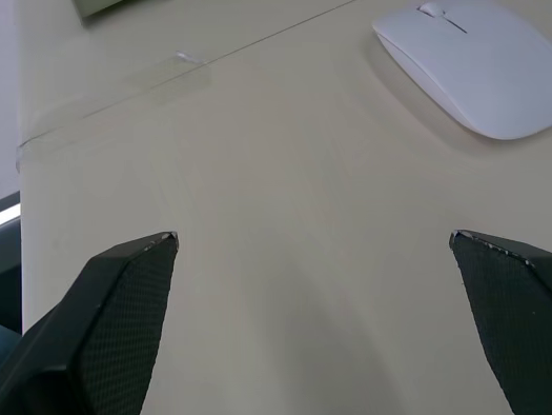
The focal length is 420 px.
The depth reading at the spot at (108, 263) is 7 cm.
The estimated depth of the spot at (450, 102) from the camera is 21 cm.
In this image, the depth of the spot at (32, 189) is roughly 26 cm.
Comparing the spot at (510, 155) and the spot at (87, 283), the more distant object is the spot at (510, 155).
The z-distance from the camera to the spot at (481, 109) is 20 cm.
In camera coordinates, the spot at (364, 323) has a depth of 16 cm.
